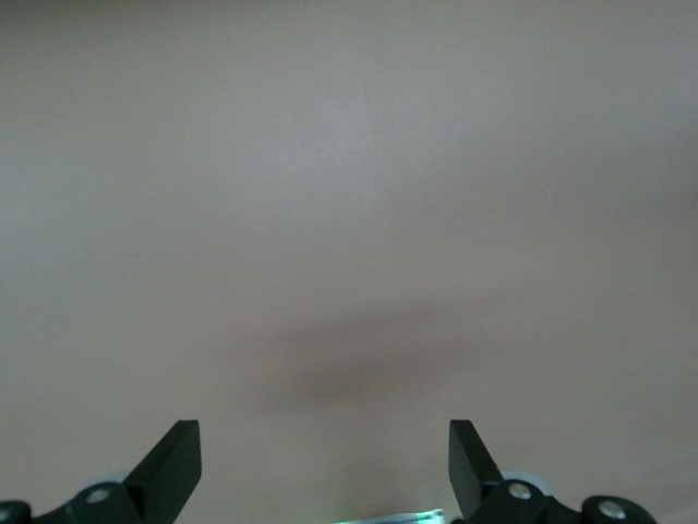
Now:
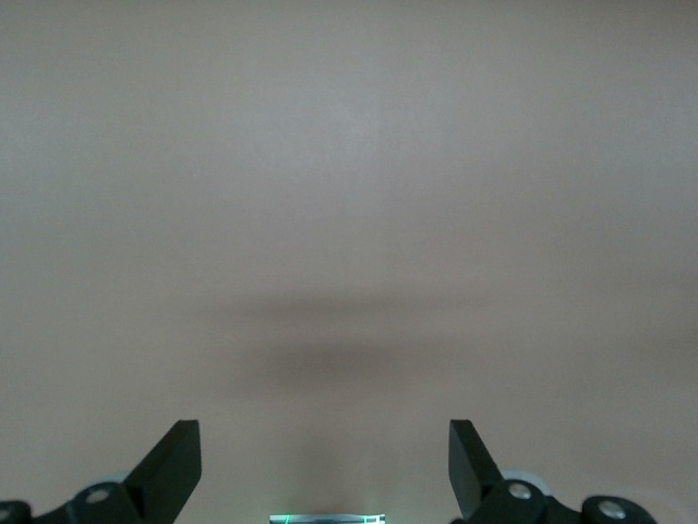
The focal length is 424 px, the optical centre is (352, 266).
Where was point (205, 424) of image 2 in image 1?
[245, 442]
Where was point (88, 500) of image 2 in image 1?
on the gripper
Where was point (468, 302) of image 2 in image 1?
[486, 276]
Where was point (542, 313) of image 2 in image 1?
[564, 274]
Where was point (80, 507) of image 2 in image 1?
on the gripper
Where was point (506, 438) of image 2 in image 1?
[552, 409]
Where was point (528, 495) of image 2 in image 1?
on the gripper
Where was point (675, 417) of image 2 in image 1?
out of view
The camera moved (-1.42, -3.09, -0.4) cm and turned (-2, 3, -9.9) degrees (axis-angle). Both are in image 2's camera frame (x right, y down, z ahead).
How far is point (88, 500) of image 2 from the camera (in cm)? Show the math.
In image 1: it moves with the camera, so can't triangulate
Depth ≈ 10.2 cm
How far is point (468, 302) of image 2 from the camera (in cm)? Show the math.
In image 1: (486, 276)
Lens distortion: small
Corrected for the turn = (486, 276) rotated by (2, -3, 9.9) degrees = (460, 282)
Shift in y = 282 - 302 = -20 px
Pixels from centre = 282 - 266 = 16 px
Depth = (focal length * move down - pixels from centre * move ahead) / shift = (424 * (-3.09) - 16 * (-0.4)) / (-20) = (-1310.16 - (-6.4)) / (-20) = -1303.76 / (-20) = 65.2 cm
